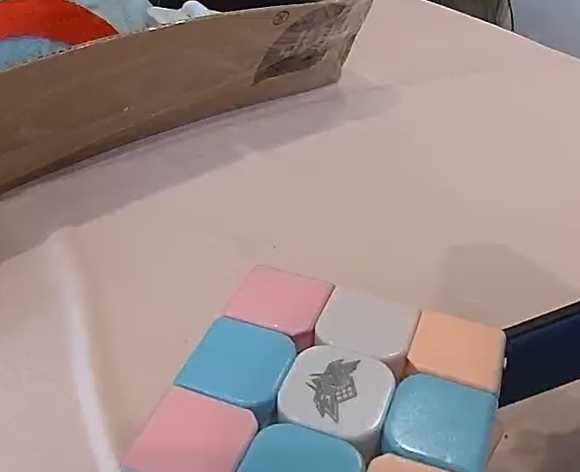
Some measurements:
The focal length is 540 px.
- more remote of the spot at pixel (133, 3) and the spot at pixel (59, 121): The spot at pixel (133, 3)
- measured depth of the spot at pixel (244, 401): 3.5 inches
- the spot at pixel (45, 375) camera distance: 6.1 inches
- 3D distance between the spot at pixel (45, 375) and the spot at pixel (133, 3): 8.2 inches
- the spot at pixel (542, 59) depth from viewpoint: 21.3 inches
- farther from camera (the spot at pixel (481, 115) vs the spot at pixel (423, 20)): The spot at pixel (423, 20)
